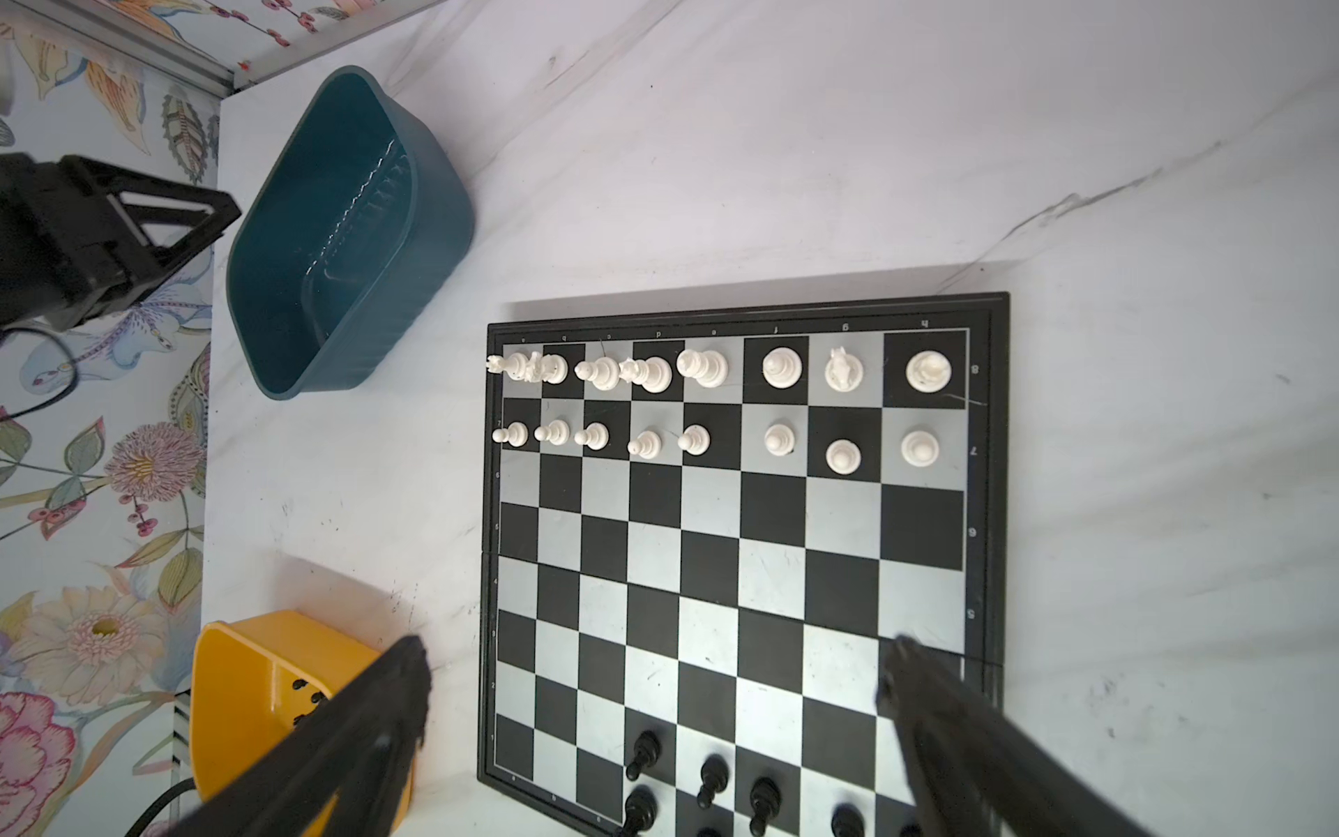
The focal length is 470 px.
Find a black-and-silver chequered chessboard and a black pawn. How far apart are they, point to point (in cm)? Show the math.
Black-and-silver chequered chessboard: pixel (699, 591), depth ≈ 27.4 cm
Black pawn: pixel (713, 768), depth ≈ 26.5 cm
Offset across the image ≈ 9.1 cm
Depth offset = 27.4 - 26.5 = 0.9 cm
Total distance = √(offset across the image² + depth offset²) = √(9.1² + 0.9²) = 9.1 cm
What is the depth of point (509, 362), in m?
0.330
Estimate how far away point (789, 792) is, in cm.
25.1
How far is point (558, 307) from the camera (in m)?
0.347
